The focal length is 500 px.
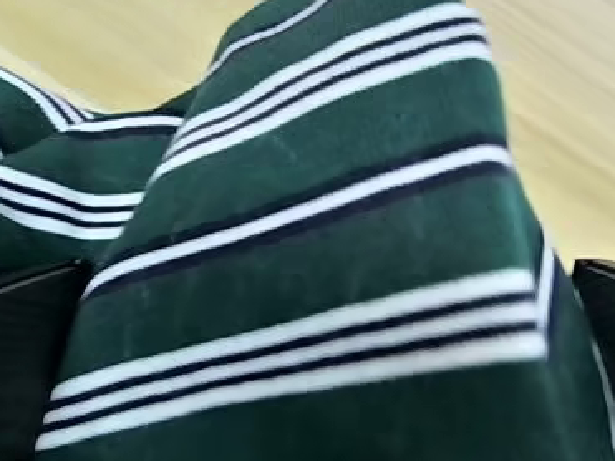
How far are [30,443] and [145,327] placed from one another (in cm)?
2.4

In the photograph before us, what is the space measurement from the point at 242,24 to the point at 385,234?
6.4 centimetres

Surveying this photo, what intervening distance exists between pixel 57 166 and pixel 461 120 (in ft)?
0.26

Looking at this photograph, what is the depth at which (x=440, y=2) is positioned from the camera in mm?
81

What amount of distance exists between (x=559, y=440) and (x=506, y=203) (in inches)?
1.07

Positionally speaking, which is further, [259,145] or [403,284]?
[259,145]

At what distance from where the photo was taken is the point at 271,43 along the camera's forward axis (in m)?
0.10

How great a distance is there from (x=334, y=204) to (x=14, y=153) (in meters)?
0.07

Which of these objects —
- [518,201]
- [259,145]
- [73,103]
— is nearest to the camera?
[518,201]

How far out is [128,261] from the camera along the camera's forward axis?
8.3 centimetres

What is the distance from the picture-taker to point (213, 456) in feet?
0.22

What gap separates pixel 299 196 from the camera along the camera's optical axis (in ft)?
0.24

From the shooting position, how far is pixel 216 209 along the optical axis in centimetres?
8.0

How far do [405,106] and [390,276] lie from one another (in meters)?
0.03

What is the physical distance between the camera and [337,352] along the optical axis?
0.07m

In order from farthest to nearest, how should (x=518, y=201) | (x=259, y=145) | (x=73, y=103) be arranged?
(x=73, y=103)
(x=259, y=145)
(x=518, y=201)

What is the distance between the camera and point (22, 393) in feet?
0.25

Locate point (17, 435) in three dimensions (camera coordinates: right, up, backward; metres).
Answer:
(-0.041, -0.029, -0.074)

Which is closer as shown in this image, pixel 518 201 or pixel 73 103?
pixel 518 201

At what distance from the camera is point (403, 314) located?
0.07 meters

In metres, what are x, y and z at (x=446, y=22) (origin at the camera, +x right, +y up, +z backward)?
(0.022, 0.033, -0.078)

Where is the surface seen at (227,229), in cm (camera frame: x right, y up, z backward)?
(-1.2, 0.0, -7.7)
